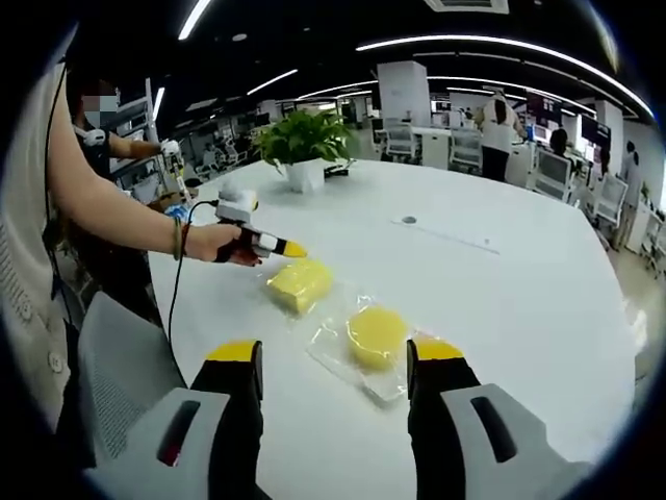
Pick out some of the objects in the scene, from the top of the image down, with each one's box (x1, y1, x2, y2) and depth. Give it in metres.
green potted plant: [255, 110, 351, 193]; 0.686 m
gray mesh chair: [386, 123, 416, 161]; 2.924 m
gray mesh chair: [450, 128, 482, 174]; 2.434 m
gray mesh chair: [225, 140, 248, 167]; 4.857 m
white plant pot: [285, 158, 327, 194]; 0.788 m
yellow sponge block: [268, 259, 333, 315]; 0.345 m
clear plastic bag: [307, 283, 414, 405]; 0.249 m
yellow sponge block: [349, 306, 408, 371]; 0.251 m

